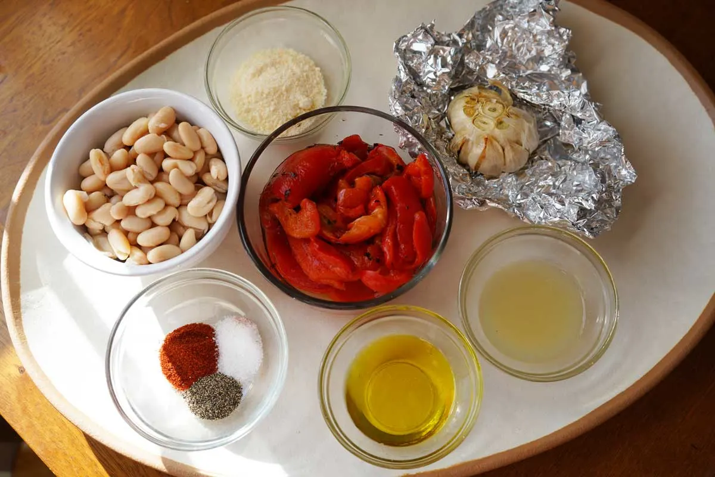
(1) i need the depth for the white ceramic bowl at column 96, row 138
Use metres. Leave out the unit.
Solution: 0.610
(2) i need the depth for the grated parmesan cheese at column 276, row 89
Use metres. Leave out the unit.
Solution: 0.632
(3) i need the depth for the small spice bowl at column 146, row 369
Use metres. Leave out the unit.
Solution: 0.610
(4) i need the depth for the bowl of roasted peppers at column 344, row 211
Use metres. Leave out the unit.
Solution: 0.586
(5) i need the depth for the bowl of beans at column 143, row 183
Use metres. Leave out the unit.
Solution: 0.590
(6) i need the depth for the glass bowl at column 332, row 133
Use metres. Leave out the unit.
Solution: 0.640
